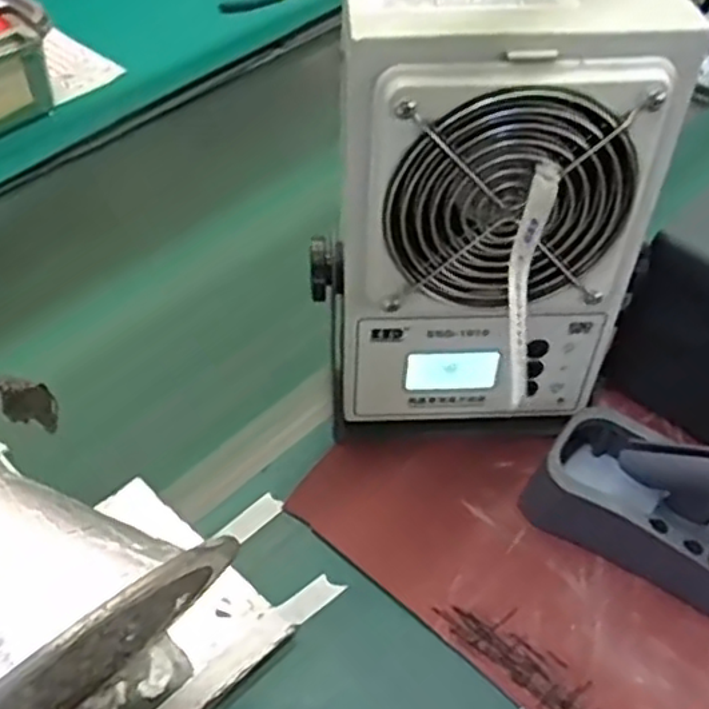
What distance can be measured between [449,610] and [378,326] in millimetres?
161

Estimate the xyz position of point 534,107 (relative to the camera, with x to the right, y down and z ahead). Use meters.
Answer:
(0.076, -0.103, 0.359)

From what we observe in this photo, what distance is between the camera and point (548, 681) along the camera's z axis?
0.404 m

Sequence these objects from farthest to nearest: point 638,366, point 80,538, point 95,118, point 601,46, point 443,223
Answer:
point 95,118 → point 638,366 → point 443,223 → point 601,46 → point 80,538

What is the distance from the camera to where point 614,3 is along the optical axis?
38.3 cm

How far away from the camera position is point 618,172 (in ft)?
1.240

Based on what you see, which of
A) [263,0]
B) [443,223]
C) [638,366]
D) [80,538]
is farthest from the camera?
[263,0]

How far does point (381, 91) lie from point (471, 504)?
0.244m

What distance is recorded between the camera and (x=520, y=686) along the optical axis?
0.399 metres

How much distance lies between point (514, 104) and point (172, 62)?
612mm

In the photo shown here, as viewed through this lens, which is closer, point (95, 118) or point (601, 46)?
point (601, 46)

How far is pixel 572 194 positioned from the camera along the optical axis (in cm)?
38.4

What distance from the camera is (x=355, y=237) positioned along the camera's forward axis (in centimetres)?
41.4

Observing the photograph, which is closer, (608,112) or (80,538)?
(80,538)

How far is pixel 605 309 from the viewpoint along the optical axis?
1.464 ft

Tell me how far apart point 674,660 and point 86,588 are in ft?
1.031

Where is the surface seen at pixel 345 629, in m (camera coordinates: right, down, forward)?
(-0.005, 0.149, 0.417)

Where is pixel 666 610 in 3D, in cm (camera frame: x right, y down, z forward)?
(17.1, 14.2, 43.5)

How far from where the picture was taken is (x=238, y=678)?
392 mm

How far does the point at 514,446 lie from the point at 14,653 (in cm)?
33.5

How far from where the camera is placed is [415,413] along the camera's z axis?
0.493 metres

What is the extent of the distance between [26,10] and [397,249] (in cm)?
53.1
